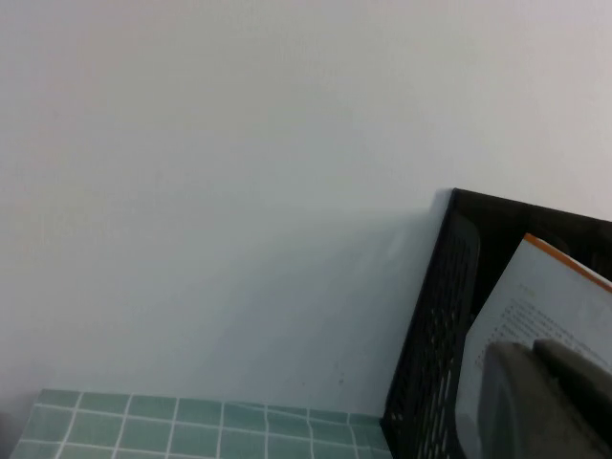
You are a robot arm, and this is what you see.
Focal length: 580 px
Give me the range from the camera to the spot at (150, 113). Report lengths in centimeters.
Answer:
53cm
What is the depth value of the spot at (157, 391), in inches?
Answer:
25in
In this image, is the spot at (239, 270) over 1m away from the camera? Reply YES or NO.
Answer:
NO
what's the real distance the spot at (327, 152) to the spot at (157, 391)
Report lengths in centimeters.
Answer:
32cm
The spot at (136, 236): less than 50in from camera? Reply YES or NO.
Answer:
YES
